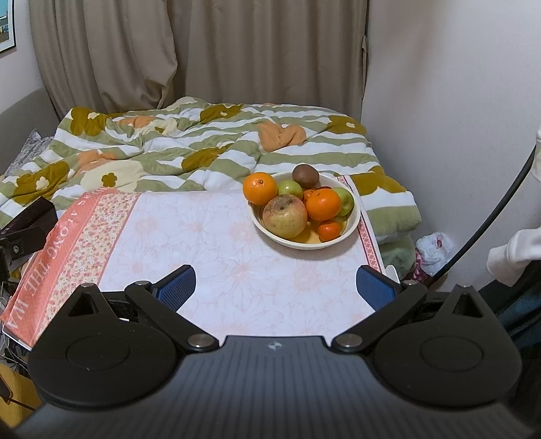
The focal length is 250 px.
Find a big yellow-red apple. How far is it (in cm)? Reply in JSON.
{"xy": [285, 216], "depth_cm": 38.0}
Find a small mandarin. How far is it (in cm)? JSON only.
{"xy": [329, 230], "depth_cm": 40.2}
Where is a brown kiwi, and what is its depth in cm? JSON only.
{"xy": [305, 176], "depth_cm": 47.0}
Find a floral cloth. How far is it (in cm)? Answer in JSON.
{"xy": [210, 250], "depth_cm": 40.8}
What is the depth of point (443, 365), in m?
0.039
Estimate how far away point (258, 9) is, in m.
1.077
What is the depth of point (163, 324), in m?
0.063
